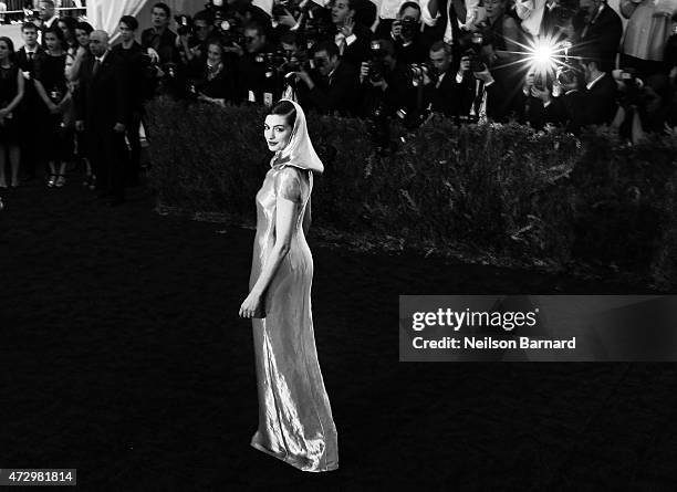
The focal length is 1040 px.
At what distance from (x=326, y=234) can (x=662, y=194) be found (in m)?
3.64

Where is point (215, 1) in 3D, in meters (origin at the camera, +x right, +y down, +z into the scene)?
(-1.72, -3.42, 14.52)

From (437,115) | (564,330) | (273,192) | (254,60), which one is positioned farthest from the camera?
(254,60)

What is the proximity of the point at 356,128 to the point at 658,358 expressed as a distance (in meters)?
4.41

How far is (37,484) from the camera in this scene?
5398 mm

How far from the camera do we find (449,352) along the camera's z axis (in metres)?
7.66

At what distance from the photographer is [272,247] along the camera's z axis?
518 cm

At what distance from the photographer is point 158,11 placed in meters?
14.9

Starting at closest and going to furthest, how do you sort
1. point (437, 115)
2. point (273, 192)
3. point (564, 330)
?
point (273, 192) < point (564, 330) < point (437, 115)

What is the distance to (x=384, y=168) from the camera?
10.6 meters

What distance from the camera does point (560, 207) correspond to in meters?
9.56

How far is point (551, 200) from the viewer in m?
9.60

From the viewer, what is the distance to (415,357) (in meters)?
7.53

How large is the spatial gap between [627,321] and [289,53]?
5431mm

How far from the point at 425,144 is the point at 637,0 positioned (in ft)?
9.86

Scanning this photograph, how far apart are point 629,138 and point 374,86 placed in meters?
2.72

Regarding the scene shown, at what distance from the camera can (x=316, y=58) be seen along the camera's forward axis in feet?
38.2

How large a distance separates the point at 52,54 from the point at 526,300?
29.5 feet

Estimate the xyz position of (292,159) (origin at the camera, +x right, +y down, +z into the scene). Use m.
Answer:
(-0.23, -0.43, 5.17)

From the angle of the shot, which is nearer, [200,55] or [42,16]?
[200,55]

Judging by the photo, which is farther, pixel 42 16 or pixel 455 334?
pixel 42 16

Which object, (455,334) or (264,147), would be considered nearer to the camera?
(455,334)

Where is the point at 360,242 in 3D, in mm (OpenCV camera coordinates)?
(224, -34, 10797)
